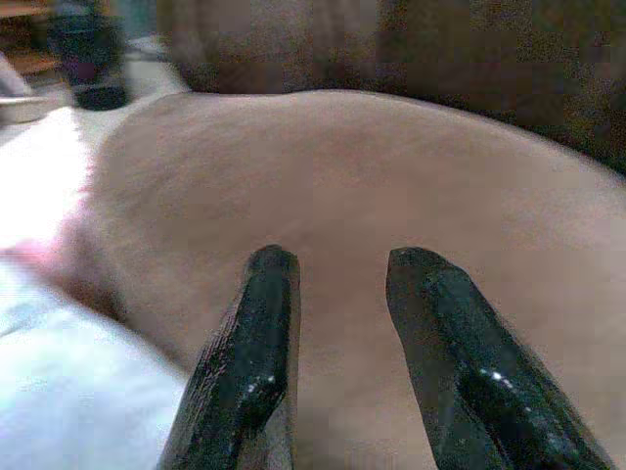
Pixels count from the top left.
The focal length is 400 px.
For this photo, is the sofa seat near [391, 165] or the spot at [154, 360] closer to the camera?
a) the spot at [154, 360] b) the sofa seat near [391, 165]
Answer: a
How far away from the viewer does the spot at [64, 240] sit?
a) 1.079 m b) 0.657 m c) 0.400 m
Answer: c
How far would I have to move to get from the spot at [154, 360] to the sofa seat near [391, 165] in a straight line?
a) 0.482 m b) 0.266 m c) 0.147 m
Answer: b
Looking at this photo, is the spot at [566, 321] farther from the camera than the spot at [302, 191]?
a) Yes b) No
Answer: b
